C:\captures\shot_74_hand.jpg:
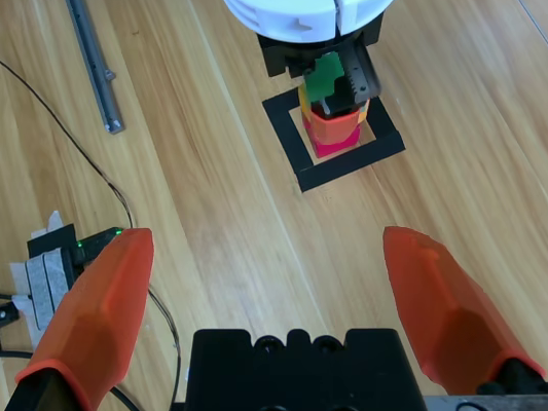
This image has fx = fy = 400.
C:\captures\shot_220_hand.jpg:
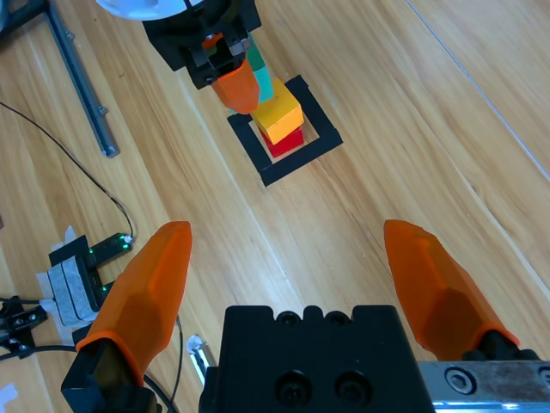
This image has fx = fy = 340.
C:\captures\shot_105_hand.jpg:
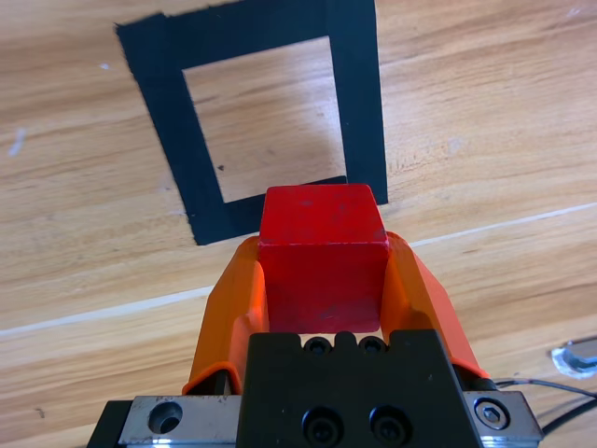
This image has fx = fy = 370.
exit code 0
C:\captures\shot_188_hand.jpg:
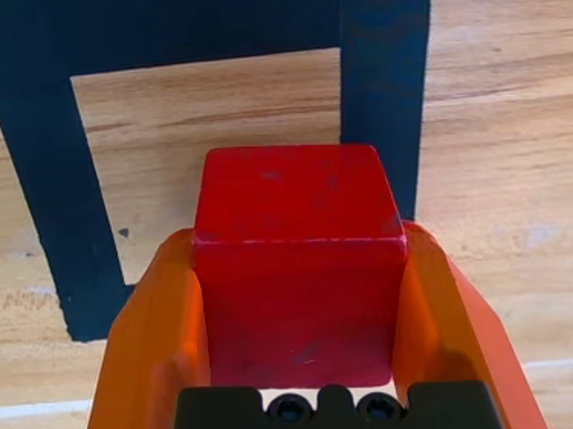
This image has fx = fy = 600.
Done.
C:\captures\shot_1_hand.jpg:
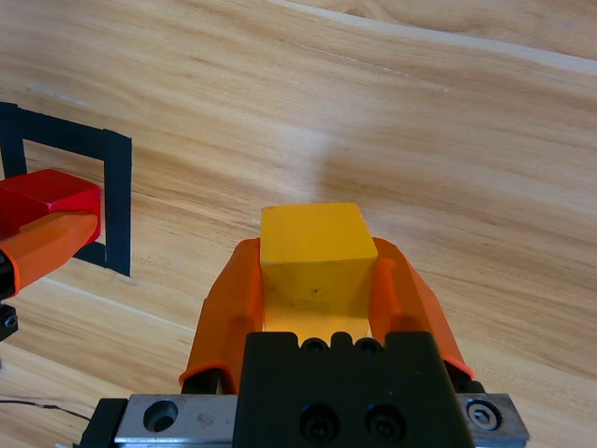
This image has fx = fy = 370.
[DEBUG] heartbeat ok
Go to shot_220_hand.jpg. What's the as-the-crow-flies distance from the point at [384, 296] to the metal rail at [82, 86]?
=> 456mm.
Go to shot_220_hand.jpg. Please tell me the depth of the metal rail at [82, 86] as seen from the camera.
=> 440mm.
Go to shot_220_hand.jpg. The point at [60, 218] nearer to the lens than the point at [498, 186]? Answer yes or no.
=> No.
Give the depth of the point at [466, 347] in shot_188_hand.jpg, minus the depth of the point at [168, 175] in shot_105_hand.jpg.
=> -76mm.
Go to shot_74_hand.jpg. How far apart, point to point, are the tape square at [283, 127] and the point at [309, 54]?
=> 178mm.
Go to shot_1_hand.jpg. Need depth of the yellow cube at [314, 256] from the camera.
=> 127mm.
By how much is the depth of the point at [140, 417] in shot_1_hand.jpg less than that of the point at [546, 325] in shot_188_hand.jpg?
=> 114mm.
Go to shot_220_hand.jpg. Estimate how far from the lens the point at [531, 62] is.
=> 360mm.
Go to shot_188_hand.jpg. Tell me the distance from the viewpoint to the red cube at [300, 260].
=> 110mm.
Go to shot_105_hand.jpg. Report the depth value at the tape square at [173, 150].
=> 166mm.
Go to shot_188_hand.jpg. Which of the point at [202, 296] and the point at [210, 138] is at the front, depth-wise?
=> The point at [202, 296].
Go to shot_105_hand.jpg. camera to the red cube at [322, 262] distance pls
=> 111mm.
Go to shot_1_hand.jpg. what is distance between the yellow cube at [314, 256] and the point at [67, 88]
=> 197mm.
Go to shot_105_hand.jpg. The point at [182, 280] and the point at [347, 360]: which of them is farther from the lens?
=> The point at [182, 280].
